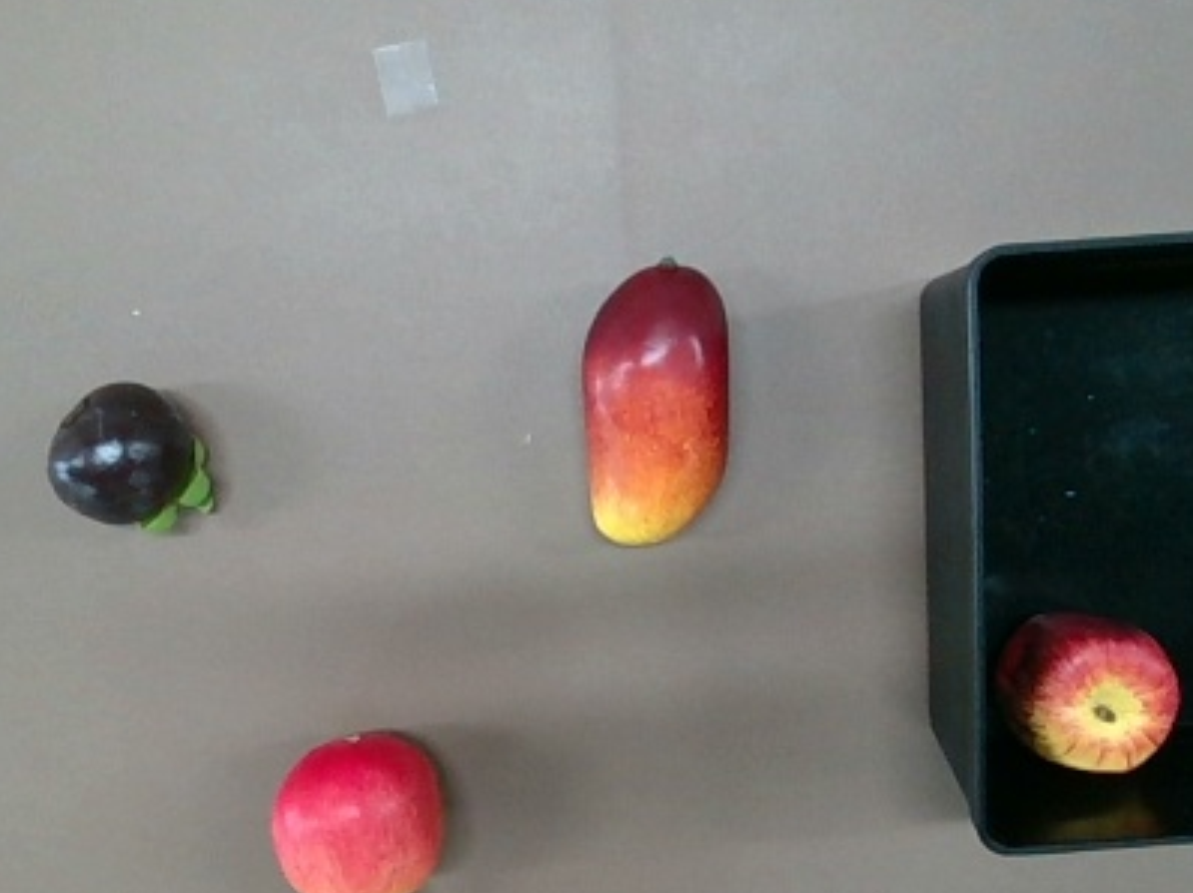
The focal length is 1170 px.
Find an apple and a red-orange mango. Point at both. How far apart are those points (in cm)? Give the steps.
Apple: pixel (1086, 690), depth ≈ 48.8 cm
Red-orange mango: pixel (657, 406), depth ≈ 47.9 cm
Gap in the image plane ≈ 21.8 cm
Depth gap = 48.8 - 47.9 = 0.9 cm
Straight-line distance = √(gap in the image plane² + depth gap²) = √(21.8² + 0.9²) = 21.8 cm
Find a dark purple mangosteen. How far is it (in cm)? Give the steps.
Pixel: (127, 453)
Edges: (49, 455), (205, 455)
Span in the image = 205 - 49 = 156 px
Physical span ≈ 6.4 cm
Distance = focal length · physical span / span in the image = 1170 · 6.4 / 156 = 48.0 cm
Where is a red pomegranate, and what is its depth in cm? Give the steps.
Pixel: (358, 825)
Edges: (271, 827), (448, 827)
Span in the image = 448 - 271 = 177 px
Physical span ≈ 7.8 cm
Distance = focal length · physical span / span in the image = 1170 · 7.8 / 177 = 51.6 cm
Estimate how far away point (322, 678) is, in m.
0.559
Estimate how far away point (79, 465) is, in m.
0.488
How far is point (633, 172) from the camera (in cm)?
51.7
